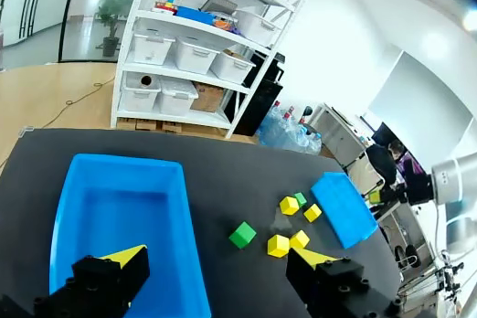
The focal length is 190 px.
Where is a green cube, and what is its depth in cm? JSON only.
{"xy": [243, 234], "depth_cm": 30.5}
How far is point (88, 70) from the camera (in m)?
1.754
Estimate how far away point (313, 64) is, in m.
1.853
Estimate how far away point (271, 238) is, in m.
0.361
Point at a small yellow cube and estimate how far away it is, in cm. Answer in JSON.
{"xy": [312, 213], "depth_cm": 42.8}
